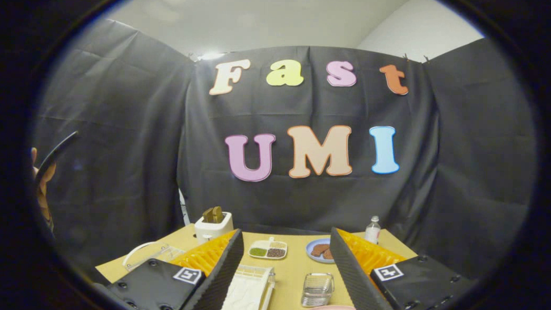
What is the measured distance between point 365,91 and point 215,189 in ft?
3.851

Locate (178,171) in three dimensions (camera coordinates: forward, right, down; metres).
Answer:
(1.080, -0.690, 0.118)

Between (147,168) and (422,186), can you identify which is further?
(147,168)

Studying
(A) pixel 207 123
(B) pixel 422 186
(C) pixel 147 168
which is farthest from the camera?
(A) pixel 207 123

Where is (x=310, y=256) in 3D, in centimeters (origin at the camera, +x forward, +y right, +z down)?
(55.0, 12.7, 45.0)

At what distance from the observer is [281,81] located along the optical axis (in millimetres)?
1022

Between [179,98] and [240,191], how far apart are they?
911 millimetres

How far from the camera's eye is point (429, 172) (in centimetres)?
70.7

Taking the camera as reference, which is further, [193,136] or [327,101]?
[193,136]

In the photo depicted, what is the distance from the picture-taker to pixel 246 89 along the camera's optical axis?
1.072 meters

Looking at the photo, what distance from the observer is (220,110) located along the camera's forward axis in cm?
110.0

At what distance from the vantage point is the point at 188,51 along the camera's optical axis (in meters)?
1.265

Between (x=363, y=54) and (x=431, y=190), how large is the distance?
1124 mm

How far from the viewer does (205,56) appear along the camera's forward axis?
1.262 meters

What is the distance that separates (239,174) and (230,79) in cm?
77.6

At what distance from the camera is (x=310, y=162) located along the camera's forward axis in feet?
3.061

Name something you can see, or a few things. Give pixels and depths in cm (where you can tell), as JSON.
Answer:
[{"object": "counter", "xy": [291, 279], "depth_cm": 42.8}, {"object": "small bottle", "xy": [372, 230], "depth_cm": 52.3}, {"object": "white toaster", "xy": [213, 228], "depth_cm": 56.2}, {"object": "small clear basket", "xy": [317, 289]}]

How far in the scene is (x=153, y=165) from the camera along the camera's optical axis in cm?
88.8
